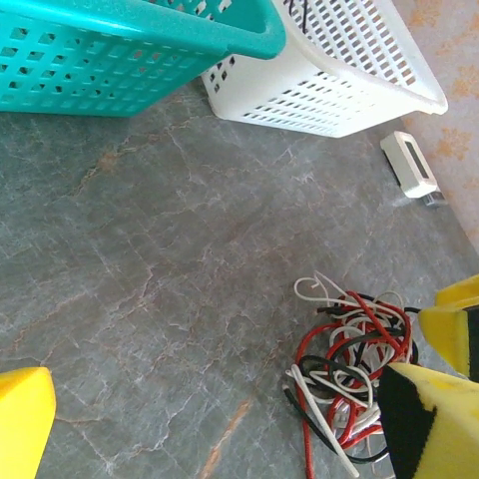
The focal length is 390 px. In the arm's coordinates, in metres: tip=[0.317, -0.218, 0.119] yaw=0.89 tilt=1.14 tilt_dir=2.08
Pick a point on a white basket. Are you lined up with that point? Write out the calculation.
White basket: at (354, 74)
Going straight down, the gripper lands at: (61, 426)
Error right in the image: about 0.111 m
Error up in the image: about 0.204 m
Image right, in the arm's axes = (cos(yaw), sin(yaw)) = (cos(0.89), sin(0.89)) = (0.629, 0.777)
Image up, in the arm's axes = (-sin(yaw), cos(yaw)) = (-0.777, 0.629)
Move = error right * image right + error up * image up = 0.111 * (0.629, 0.777) + 0.204 * (-0.777, 0.629) = (-0.089, 0.215) m
Goal = tip + move = (0.317, -0.218) + (-0.089, 0.215) = (0.228, -0.003) m
Distance to move = sqrt((-0.089)^2 + 0.215^2) = 0.233 m
Lined up (within 0.02 m)? 0.233 >= 0.02, so no
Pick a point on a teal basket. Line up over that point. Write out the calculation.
Teal basket: at (70, 57)
Going straight down, the gripper lands at: (61, 426)
Error right in the image: about -0.047 m (measured in the arm's xy plane; from this camera angle, the point appears right of the landing spot)
Error up in the image: about 0.136 m
Image right, in the arm's axes = (cos(yaw), sin(yaw)) = (cos(0.89), sin(0.89)) = (0.629, 0.777)
Image up, in the arm's axes = (-sin(yaw), cos(yaw)) = (-0.777, 0.629)
Move = error right * image right + error up * image up = -0.047 * (0.629, 0.777) + 0.136 * (-0.777, 0.629) = (-0.135, 0.049) m
Goal = tip + move = (0.317, -0.218) + (-0.135, 0.049) = (0.182, -0.169) m
Distance to move = sqrt((-0.135)^2 + 0.049^2) = 0.144 m
Lined up before moving (within 0.02 m)? 0.144 >= 0.02, so no
